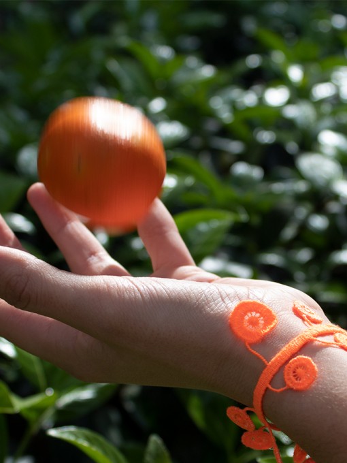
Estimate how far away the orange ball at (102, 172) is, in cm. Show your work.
Edges: (106, 98), (107, 230)
Real span ≈ 6.4 cm
Span in pixels = √((107 − 106)² + (230 − 98)²) = 132 px
Focal length ≈ 750 px
Distance from the camera = focal length × real span ÷ span in pixels = 750 × 6.4 ÷ 132 = 36.4 cm
